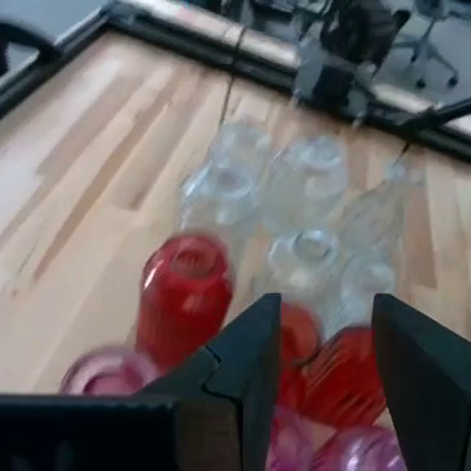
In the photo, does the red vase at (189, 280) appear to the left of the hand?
Yes.
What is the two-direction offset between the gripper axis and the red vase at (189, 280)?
To line the gripper up with the red vase at (189, 280) in its own frame, it should move 0.064 meters to the left and 0.037 meters down.
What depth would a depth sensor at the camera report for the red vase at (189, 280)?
The camera is 0.213 meters from the red vase at (189, 280).
